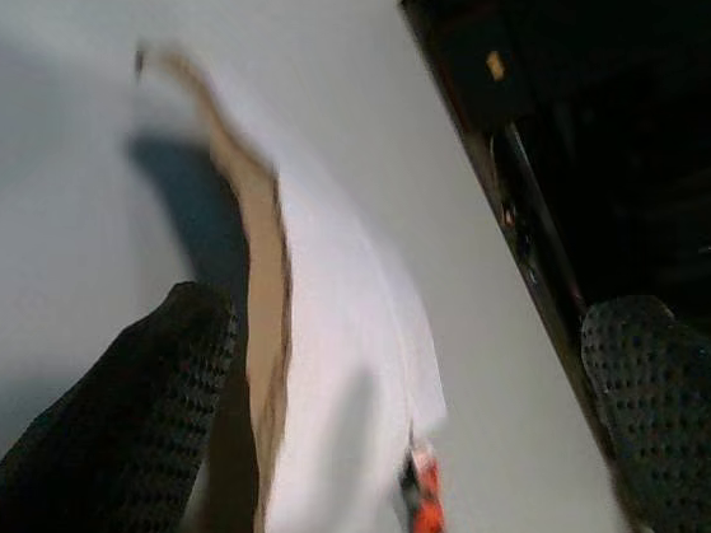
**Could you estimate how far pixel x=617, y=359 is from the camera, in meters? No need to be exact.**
The depth is 0.09 m.

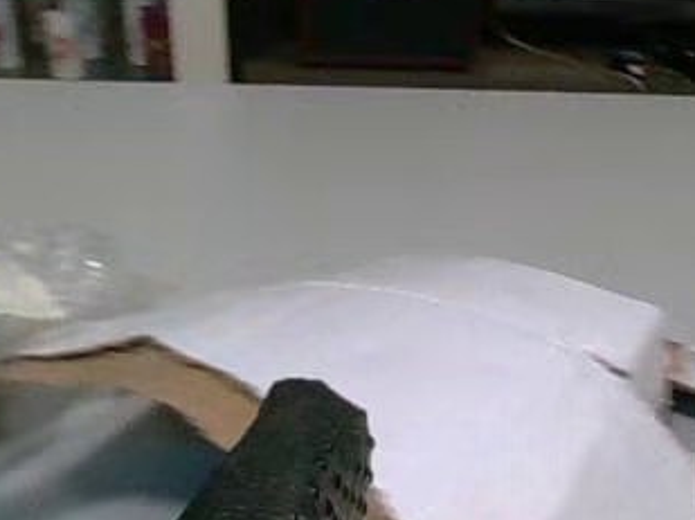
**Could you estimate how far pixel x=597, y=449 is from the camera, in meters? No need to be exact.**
The depth is 0.22 m.

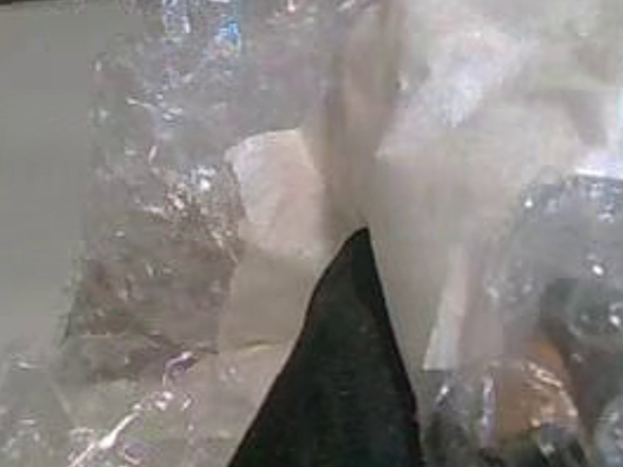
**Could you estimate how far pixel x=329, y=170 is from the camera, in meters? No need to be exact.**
The depth is 0.12 m.

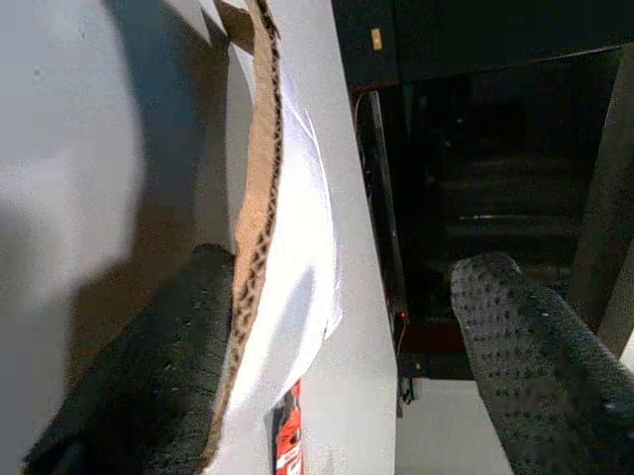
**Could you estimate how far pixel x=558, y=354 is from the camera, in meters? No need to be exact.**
The depth is 0.06 m.

